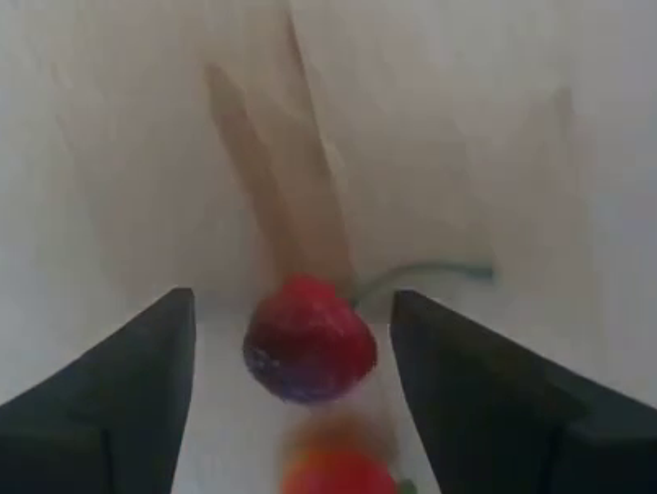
> Could you tell me the width of the red berry, in inches? Use a full sentence.
The real width of the red berry is roughly 0.9 inches.
> The red berry is how far from the camera, in inches? Use a full sentence.
The red berry appears at a camera distance of 3.9 inches.
